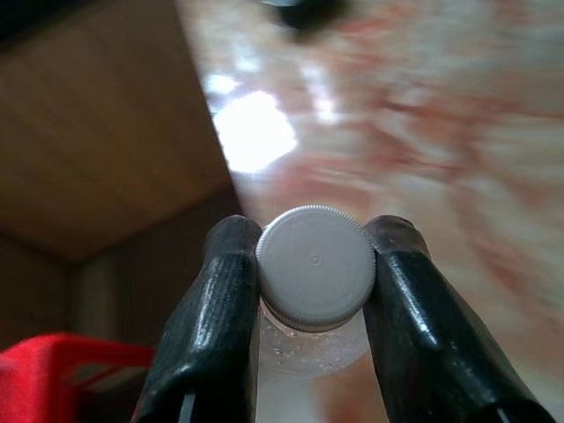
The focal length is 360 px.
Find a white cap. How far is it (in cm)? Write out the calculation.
Location: (314, 251)
Edges: (309, 206), (324, 331)
Span in pixels = √((324 − 309)² + (331 − 206)²) = 126 px
Real span ≈ 2.9 cm
Distance from the camera = focal length × real span ÷ span in pixels = 360 × 2.9 ÷ 126 = 8.3 cm
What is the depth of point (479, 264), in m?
0.208
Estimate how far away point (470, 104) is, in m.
0.281
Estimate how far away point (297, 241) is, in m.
0.084
